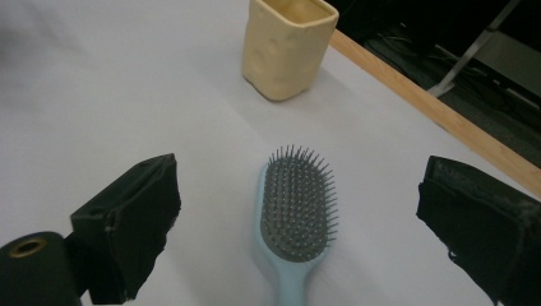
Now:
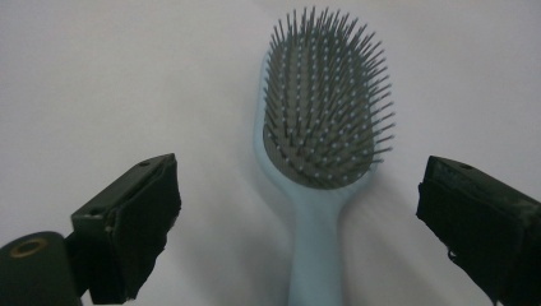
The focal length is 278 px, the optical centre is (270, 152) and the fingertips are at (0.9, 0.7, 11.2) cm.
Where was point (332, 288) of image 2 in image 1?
out of view
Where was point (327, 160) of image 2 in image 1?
[299, 244]
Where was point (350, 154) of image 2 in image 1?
[312, 241]
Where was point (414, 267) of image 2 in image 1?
out of view
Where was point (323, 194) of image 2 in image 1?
[296, 265]
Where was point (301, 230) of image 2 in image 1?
[282, 288]
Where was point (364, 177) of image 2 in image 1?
[320, 255]
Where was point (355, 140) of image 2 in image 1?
[315, 233]
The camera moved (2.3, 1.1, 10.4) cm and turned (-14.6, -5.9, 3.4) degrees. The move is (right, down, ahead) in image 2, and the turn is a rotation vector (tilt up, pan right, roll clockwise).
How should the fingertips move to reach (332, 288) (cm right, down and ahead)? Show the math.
Same point in image 1: out of view, so can't triangulate
Estimated depth: about 12.3 cm
Right of the camera = (x - centre x) * depth / focal length = (332 - 270) * 12.3 / 278 = 2.7 cm
Down from the camera = (y - centre y) * depth / focal length = (288 - 152) * 12.3 / 278 = 6.0 cm
From the fingertips = (right, down, depth) - fingertips = (2.7, 6.0, 12.3) - (0.9, 0.7, 11.2) = (1.8, 5.3, 1.1) cm
Would the fingertips close on that exact spot? no
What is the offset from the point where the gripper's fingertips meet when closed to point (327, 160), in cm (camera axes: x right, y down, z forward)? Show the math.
Same point in image 1: (299, 244)
Lens distortion: small
Without the rotation = (299, 244) rotated by (14.6, 5.9, -3.4) degrees = (330, 168)
Shift in y = 168 - 160 = 8 px, too small to triangulate
Estimated depth: about 14.1 cm
Right of the camera = (x - centre x) * depth / focal length = (327 - 270) * 14.1 / 278 = 2.9 cm
Down from the camera = (y - centre y) * depth / focal length = (160 - 152) * 14.1 / 278 = 0.4 cm
From the fingertips = (right, down, depth) - fingertips = (2.9, 0.4, 14.1) - (0.9, 0.7, 11.2) = (2.0, -0.3, 2.9) cm
Would the fingertips close on that exact spot? no
